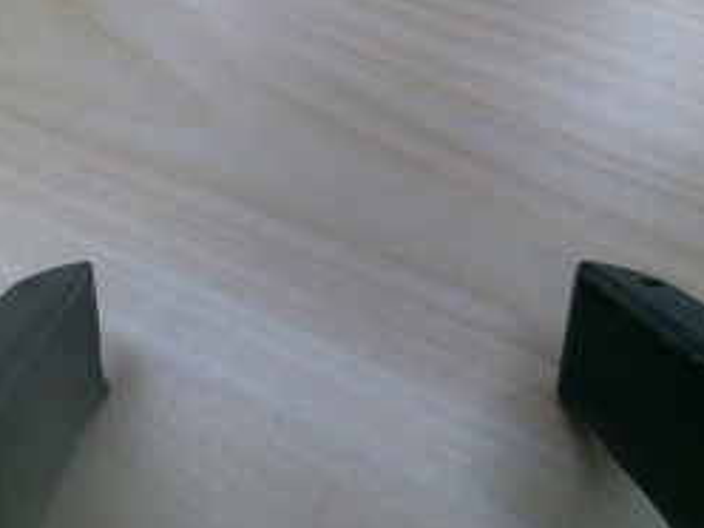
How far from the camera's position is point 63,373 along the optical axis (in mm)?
74

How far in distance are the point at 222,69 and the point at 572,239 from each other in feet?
0.269

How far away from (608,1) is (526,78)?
3.6 centimetres

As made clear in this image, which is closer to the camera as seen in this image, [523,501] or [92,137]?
[523,501]

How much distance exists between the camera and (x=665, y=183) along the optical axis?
0.134 meters

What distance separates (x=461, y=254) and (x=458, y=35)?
0.059 metres

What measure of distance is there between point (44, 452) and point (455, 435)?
2.51 inches

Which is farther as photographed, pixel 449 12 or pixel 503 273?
pixel 449 12

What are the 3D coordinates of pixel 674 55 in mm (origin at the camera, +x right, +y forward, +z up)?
(74, 152, 48)

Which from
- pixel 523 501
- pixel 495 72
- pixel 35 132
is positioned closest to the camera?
pixel 523 501

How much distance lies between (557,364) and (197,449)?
64 millimetres

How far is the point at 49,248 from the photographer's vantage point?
0.111 metres

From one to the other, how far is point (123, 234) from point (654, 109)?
0.381 ft

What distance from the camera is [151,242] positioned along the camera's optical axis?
11.4cm

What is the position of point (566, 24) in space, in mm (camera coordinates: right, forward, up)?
(50, 154, 57)

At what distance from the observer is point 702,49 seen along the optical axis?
15.3 cm

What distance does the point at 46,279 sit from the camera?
80 millimetres

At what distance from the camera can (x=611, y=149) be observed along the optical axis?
0.137 m

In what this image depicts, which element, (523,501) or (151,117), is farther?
(151,117)

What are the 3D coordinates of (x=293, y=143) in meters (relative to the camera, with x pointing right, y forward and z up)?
(-0.012, 0.129, 0.025)

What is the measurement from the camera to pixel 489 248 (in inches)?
4.79

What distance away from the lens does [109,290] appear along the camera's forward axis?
109 mm

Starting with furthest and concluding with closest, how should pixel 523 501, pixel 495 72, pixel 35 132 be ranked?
1. pixel 495 72
2. pixel 35 132
3. pixel 523 501
